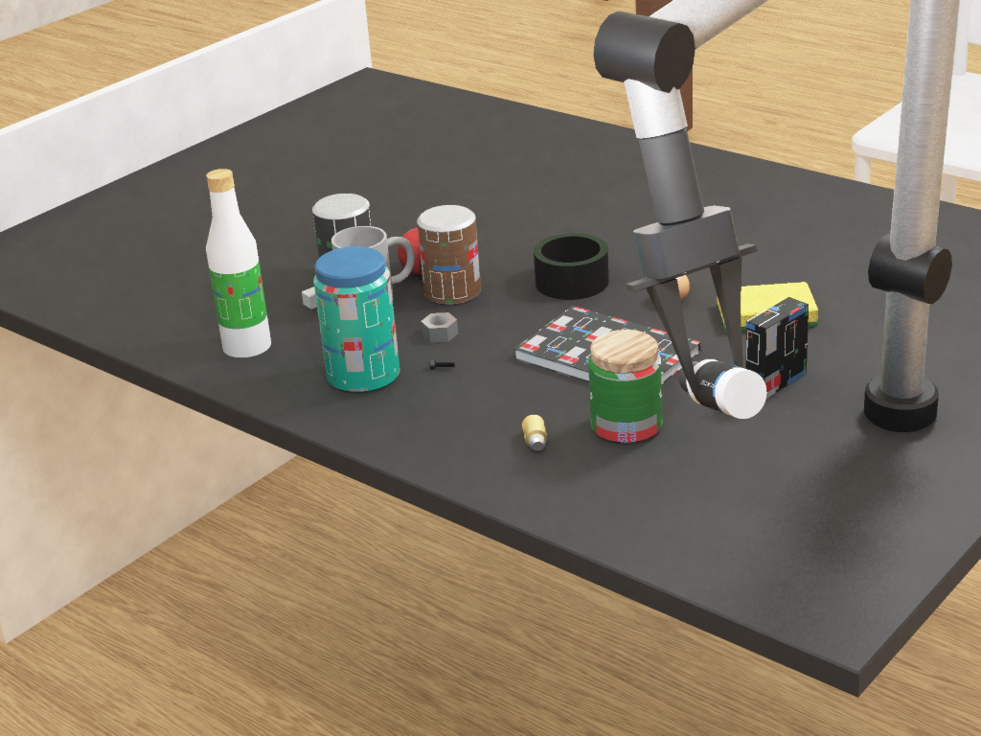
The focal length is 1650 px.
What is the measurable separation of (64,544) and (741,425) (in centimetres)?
129.9

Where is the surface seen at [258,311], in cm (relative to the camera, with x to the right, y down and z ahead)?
(-28.2, -6.8, 200.3)

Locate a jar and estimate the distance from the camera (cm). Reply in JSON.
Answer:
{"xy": [625, 386], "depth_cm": 175.4}

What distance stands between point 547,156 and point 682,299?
1.714 feet

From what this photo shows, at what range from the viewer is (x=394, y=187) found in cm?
243.8

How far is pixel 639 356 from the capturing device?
1.75m

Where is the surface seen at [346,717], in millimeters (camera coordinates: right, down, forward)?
(-211, 512, 2418)

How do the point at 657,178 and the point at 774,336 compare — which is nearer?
the point at 657,178

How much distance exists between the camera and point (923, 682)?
239.9 cm

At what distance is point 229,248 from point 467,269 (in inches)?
12.22

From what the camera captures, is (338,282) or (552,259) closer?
(338,282)

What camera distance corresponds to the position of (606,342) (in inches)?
70.12

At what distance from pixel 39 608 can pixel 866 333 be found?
142.5cm

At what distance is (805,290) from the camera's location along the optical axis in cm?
202.1

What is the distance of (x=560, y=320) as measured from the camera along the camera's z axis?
6.625 feet

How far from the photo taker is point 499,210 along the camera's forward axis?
2344 mm

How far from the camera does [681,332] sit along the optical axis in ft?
4.80
